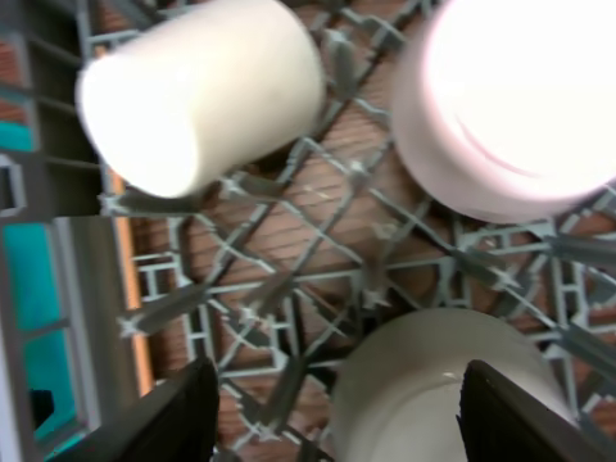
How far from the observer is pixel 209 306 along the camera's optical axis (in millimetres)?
263

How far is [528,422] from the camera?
0.205ft

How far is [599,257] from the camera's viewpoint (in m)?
0.177

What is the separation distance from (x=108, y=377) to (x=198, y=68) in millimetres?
176

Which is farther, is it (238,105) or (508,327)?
(508,327)

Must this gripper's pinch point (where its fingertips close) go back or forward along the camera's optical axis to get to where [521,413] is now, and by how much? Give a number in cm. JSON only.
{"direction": "back", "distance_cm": 3.0}

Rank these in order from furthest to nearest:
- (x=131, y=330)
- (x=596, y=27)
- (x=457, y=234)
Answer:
(x=457, y=234) > (x=131, y=330) > (x=596, y=27)

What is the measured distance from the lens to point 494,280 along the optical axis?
16.6cm

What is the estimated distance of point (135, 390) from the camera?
0.847 ft

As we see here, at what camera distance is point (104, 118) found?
0.163m

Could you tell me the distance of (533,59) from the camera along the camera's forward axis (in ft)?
0.497

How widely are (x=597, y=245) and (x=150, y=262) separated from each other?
24.6 centimetres

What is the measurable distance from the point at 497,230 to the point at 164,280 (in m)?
0.203

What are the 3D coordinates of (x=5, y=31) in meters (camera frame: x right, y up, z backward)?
(-0.147, 0.097, -0.212)

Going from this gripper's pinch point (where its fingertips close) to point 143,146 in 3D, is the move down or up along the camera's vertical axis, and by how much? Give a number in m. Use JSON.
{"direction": "up", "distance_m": 0.066}

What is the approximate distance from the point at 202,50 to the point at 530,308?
214 millimetres

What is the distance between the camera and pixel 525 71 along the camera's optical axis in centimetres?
15.2

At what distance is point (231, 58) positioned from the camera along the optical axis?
16.4cm

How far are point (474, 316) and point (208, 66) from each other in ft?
0.533

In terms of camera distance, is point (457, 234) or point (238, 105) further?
point (457, 234)

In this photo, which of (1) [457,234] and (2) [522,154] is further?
(1) [457,234]

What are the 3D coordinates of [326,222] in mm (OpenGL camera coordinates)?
(12, 5, -255)

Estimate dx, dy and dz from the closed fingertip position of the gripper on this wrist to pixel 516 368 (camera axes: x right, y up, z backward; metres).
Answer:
(0.080, -0.023, -0.071)

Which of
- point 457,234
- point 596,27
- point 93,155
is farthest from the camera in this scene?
point 93,155

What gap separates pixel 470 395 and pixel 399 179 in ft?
0.586

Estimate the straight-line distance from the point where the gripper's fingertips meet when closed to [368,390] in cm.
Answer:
9.4

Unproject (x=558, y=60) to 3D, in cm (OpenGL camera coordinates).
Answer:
(9.5, 6.5, -15.0)
